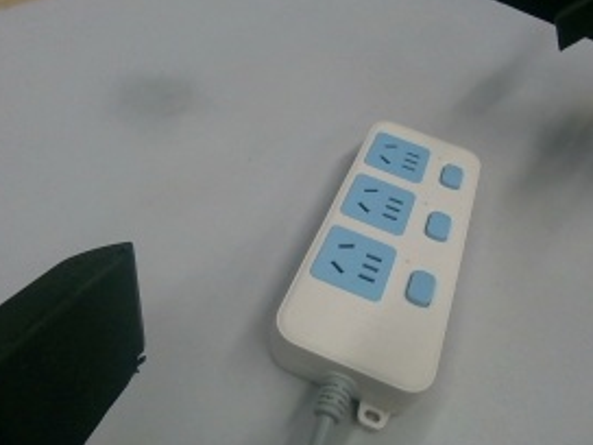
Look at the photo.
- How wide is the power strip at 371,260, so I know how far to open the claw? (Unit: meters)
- Around 0.069 m.
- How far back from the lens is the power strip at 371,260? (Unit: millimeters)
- Around 225 mm.
